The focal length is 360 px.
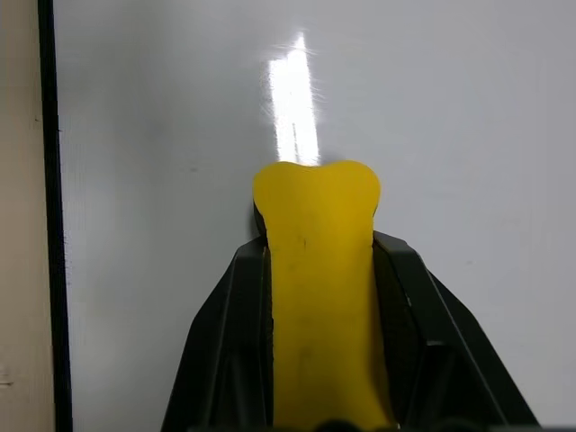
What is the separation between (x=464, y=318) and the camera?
0.07 m

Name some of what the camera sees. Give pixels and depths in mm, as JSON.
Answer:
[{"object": "eraser", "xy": [319, 296], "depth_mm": 81}]

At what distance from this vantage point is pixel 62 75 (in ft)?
0.35

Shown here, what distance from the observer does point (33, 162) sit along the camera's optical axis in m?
0.10

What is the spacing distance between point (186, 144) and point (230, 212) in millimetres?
25

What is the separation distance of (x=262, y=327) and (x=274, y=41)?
94mm

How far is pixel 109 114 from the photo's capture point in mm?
106

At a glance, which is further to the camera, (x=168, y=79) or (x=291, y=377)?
(x=168, y=79)

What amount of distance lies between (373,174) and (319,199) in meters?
0.02

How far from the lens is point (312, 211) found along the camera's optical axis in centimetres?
8.9

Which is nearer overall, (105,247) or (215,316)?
(215,316)

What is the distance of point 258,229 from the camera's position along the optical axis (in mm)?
98

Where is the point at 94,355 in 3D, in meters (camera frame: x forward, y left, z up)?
(0.094, 0.051, -0.037)

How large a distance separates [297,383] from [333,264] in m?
0.03

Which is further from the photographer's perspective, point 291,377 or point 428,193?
point 428,193

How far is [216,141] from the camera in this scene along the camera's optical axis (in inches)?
4.33

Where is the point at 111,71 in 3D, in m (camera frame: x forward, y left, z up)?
(0.108, 0.053, 0.044)

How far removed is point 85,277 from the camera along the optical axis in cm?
9.7
